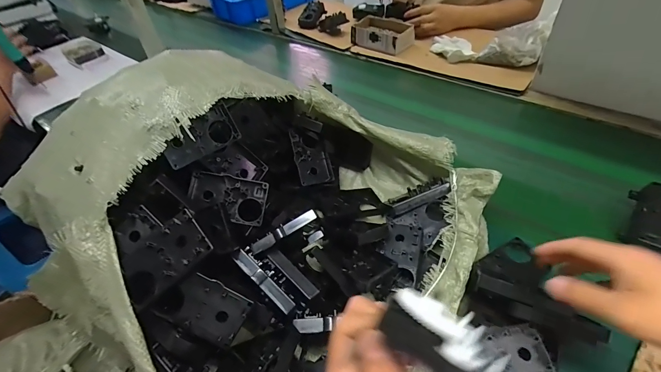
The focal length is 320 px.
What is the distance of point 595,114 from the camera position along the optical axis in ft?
2.343

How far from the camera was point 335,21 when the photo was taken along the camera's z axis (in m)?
1.175

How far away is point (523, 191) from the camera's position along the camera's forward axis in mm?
702

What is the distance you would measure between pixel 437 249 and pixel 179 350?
335mm

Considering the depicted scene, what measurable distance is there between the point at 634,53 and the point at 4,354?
5.160 ft

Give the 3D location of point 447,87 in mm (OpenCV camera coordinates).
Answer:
(354, -297, 982)

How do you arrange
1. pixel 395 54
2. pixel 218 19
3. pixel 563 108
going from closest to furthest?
pixel 563 108 < pixel 395 54 < pixel 218 19

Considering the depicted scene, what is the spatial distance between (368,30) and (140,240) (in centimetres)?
96.1

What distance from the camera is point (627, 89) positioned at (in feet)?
2.518

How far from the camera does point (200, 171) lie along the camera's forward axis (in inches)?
17.83

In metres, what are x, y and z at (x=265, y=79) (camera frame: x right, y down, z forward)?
(-0.107, -0.176, 0.536)

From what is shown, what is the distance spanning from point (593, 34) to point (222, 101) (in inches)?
32.67

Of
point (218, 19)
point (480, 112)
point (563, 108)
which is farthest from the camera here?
point (218, 19)

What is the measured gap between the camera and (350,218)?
538mm

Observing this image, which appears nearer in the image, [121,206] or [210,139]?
[121,206]

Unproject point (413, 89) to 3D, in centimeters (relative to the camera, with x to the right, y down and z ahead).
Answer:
(26.6, -30.9, 103.6)

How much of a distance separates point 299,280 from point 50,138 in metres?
0.474

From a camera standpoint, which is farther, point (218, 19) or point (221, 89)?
point (218, 19)

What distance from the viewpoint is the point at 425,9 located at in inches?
42.82

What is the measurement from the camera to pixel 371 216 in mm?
545

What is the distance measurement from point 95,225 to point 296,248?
0.231 meters

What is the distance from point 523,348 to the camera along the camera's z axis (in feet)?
1.109

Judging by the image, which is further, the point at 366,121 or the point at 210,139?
the point at 366,121
